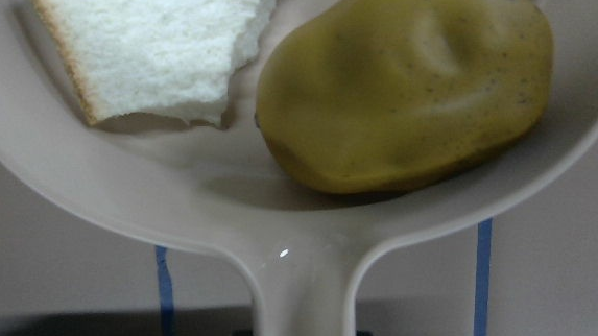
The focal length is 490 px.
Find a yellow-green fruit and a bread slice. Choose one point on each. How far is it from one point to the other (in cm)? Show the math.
Yellow-green fruit: at (406, 86), depth ≈ 14.0 cm
Bread slice: at (153, 20), depth ≈ 18.6 cm
Gap across the image ≈ 9.0 cm
Depth gap = 18.6 - 14.0 = 4.6 cm
Straight-line distance = sqrt(gap across the image^2 + depth gap^2) = sqrt(9.0^2 + 4.6^2) = 10.1 cm
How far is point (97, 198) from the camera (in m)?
0.153
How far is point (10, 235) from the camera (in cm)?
38.8
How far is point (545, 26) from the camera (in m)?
0.146
